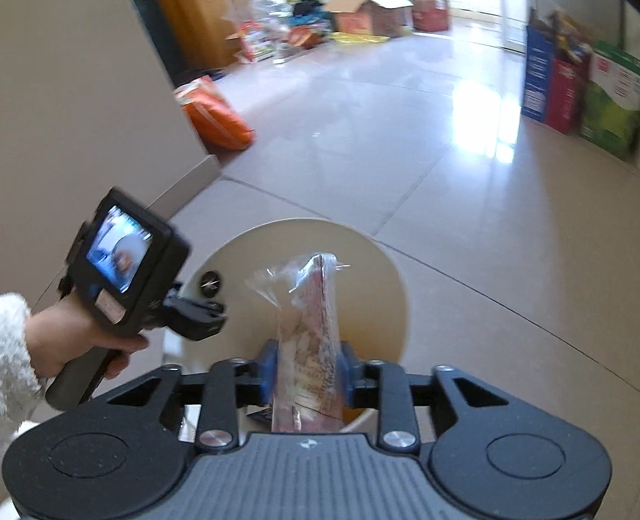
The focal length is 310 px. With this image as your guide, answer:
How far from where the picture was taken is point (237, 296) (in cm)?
35.8

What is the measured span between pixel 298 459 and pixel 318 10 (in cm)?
254.2

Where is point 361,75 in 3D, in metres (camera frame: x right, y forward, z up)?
(0.201, 1.282, 0.874)

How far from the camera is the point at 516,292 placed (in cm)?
49.3

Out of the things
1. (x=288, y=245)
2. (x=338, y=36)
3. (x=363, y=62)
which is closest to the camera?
(x=288, y=245)

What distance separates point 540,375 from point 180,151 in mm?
1017

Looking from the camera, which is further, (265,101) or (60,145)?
(265,101)

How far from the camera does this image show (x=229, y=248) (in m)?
0.330

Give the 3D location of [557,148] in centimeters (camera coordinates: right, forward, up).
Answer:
(75.9, 72.7, 36.6)

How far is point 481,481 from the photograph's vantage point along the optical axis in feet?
0.129

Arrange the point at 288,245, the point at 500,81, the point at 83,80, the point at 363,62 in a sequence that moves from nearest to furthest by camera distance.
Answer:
the point at 288,245 < the point at 83,80 < the point at 500,81 < the point at 363,62

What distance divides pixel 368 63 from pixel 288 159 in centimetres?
96.9

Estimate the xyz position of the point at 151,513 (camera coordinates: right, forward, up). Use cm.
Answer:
(-2.6, 3.1, -4.0)

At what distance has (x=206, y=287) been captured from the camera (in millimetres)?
332

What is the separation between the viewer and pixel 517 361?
0.416m

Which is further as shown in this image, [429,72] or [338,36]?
[338,36]

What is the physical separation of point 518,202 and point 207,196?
84.7 cm

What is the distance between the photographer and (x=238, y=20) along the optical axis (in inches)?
72.51

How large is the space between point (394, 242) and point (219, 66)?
2.366 metres

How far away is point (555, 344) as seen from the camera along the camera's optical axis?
412 mm

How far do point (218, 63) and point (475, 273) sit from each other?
253.6 centimetres

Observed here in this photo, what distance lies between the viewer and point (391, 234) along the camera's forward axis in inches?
25.08

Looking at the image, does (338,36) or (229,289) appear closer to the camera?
(229,289)
